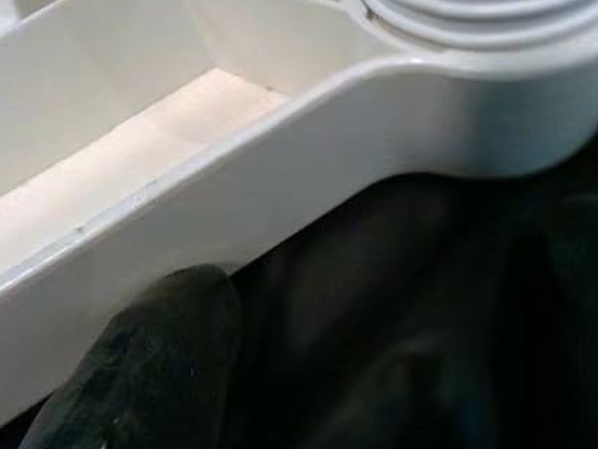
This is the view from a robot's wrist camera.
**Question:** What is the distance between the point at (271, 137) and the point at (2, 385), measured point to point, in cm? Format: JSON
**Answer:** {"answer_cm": 5.3}

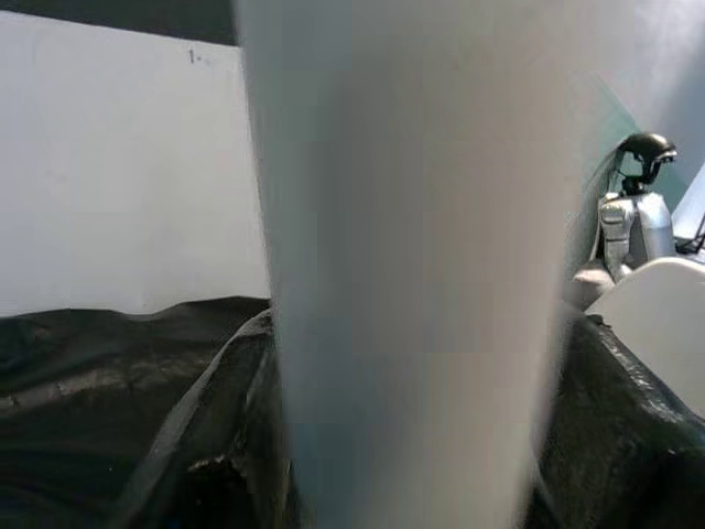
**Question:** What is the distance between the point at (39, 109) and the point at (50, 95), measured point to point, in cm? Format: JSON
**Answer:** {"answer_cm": 1.7}

